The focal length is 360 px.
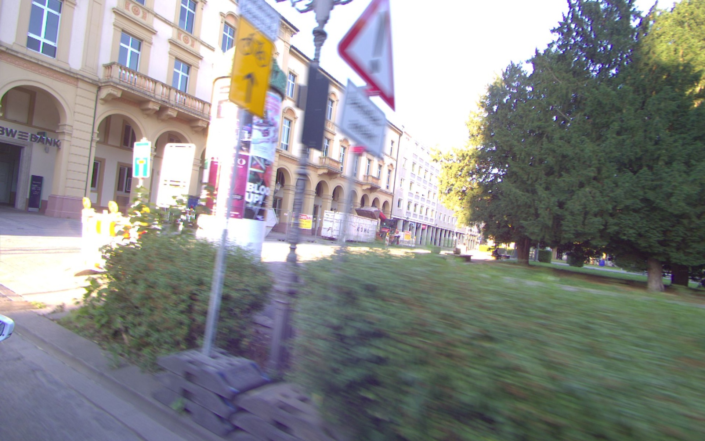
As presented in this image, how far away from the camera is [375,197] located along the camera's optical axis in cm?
4946

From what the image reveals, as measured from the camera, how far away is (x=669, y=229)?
1363cm

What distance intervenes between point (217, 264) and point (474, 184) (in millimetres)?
29201

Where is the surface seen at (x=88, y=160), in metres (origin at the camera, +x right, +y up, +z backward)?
(-14.03, 3.56, -19.14)

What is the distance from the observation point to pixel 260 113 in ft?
9.20

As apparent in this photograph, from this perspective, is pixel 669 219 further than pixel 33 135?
No

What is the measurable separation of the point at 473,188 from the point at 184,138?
22098mm

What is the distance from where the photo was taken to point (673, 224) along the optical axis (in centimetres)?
1368

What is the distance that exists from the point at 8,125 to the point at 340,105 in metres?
25.9

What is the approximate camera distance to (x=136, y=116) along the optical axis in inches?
829

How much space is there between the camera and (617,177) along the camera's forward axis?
14.0 metres

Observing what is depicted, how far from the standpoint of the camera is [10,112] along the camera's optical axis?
19528 mm

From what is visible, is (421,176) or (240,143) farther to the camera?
(421,176)

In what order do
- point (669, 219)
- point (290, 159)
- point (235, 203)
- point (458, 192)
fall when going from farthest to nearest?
1. point (290, 159)
2. point (458, 192)
3. point (669, 219)
4. point (235, 203)

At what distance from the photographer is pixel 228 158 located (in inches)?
275

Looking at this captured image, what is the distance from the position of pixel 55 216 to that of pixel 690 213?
27.4 m

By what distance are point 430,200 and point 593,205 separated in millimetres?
53684

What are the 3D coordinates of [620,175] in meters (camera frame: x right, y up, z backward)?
(10.66, 2.12, -14.48)

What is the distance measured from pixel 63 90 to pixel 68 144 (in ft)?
8.32

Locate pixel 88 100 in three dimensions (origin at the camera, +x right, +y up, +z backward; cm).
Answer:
(-1382, 653, -1887)

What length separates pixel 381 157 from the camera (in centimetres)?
229

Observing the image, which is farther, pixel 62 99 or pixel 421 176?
pixel 421 176

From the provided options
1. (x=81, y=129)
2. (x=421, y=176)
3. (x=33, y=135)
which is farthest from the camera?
(x=421, y=176)
